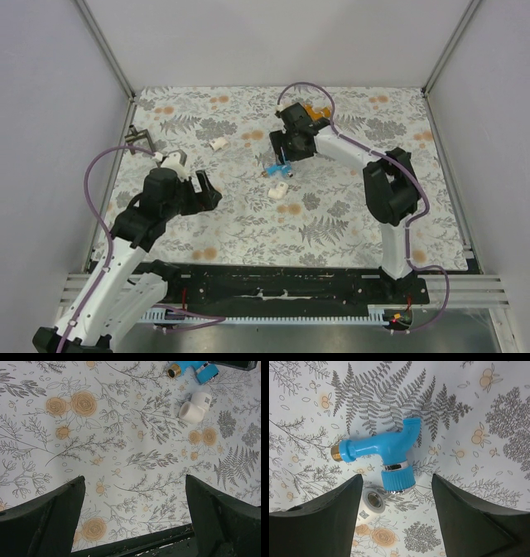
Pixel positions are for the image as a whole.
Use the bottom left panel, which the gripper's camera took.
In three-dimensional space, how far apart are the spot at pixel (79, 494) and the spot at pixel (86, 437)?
Roughly 16.7 centimeters.
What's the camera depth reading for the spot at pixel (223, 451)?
Roughly 39.9 centimeters.
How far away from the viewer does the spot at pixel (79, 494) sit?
Roughly 13.7 centimeters.
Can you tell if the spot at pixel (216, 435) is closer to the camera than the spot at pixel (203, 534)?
No.
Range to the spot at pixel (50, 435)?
Roughly 27.2 centimeters.
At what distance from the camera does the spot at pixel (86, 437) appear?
Roughly 29.0 centimeters.
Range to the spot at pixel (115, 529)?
Roughly 31.5 centimeters.
